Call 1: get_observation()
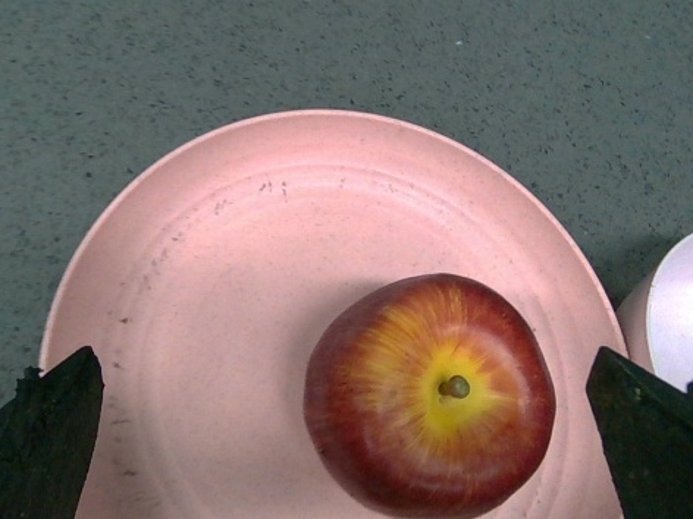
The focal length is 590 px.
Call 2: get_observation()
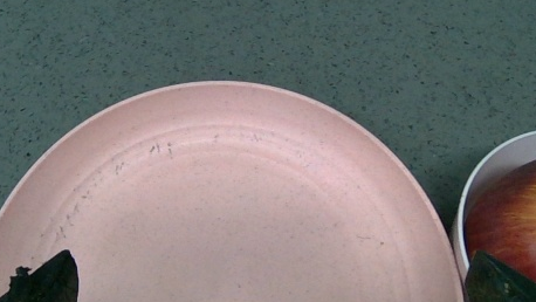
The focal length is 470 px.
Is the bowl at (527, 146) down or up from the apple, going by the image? up
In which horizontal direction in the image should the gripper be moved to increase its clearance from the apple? left
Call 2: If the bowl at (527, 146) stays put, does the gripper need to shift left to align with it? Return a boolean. false
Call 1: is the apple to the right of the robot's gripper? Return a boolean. true
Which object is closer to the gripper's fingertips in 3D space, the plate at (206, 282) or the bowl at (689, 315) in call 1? plate
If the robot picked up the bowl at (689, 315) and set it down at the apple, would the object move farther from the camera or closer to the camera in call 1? closer
